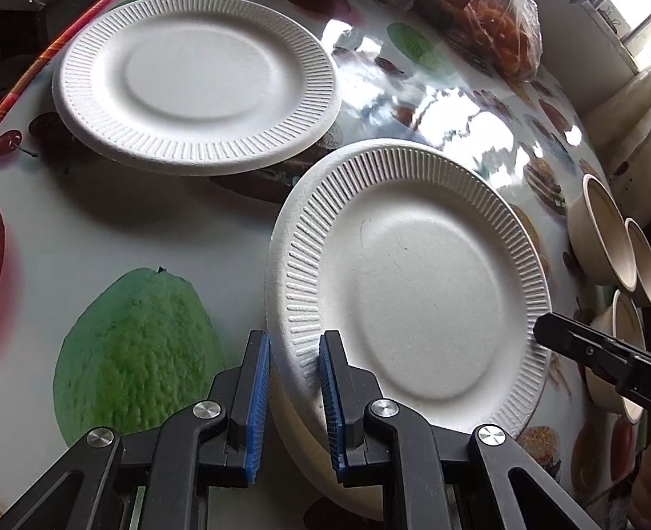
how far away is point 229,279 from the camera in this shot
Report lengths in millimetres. 153 millimetres
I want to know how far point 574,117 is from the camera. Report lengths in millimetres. 507 millimetres
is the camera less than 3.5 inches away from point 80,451 yes
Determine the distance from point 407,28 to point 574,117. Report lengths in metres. 0.424 metres
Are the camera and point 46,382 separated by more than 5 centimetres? yes
